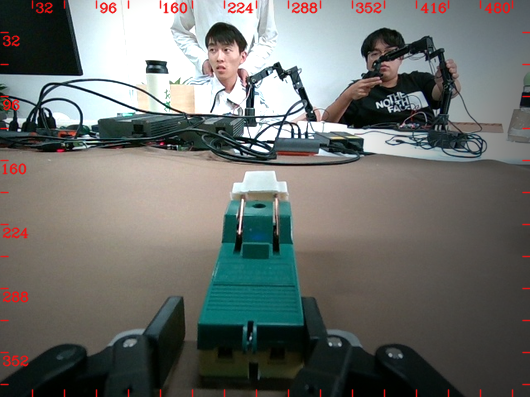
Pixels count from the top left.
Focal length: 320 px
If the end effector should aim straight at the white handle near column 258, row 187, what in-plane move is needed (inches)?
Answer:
0.2 inches right, 2.7 inches up
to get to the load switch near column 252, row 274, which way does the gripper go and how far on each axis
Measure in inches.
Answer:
0.1 inches right, 1.0 inches up, 0.0 inches back
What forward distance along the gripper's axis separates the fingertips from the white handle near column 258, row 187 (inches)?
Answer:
2.4 inches
